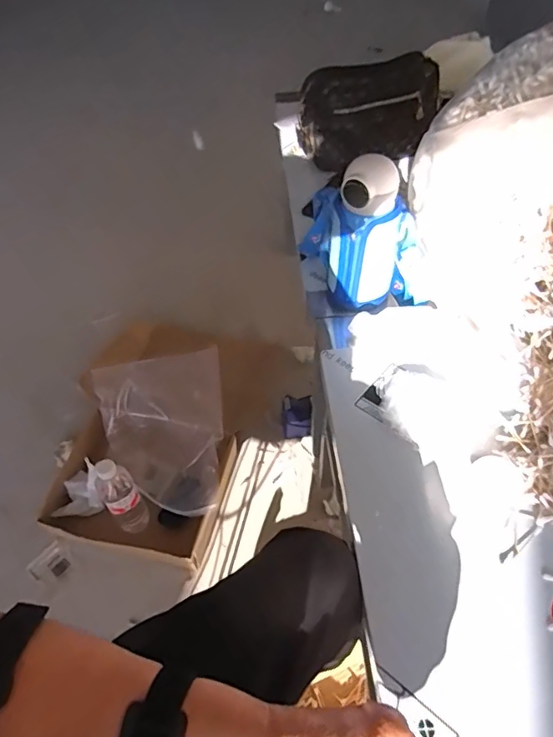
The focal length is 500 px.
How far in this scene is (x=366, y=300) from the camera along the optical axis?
0.72 m

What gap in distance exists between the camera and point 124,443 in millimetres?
1078

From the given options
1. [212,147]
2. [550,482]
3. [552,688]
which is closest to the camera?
[552,688]

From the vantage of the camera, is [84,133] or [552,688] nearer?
[552,688]

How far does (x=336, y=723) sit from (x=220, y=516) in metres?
0.73

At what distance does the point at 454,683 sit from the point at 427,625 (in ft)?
0.17

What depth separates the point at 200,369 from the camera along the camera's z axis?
1101 millimetres

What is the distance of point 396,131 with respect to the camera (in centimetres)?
93.8

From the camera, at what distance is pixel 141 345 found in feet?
4.23

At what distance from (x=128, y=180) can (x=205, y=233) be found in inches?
17.25

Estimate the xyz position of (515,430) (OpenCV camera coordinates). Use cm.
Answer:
(28.7, 7.4, 59.4)

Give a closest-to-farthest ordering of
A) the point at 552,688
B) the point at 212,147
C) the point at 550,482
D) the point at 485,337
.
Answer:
the point at 552,688
the point at 550,482
the point at 485,337
the point at 212,147

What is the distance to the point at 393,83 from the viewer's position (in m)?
0.87

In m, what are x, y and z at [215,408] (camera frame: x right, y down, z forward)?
(-0.135, 0.088, 1.092)

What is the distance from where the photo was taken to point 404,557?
518 mm

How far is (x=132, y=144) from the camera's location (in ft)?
6.85

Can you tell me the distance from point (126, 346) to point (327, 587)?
3.161 ft

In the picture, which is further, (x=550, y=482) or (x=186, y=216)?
(x=186, y=216)

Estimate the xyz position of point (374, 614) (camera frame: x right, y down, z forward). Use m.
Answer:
(0.096, 0.242, 0.486)

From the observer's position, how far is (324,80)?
2.821ft

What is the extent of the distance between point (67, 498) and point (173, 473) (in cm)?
21.4

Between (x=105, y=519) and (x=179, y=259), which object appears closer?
(x=105, y=519)

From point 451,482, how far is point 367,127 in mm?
677
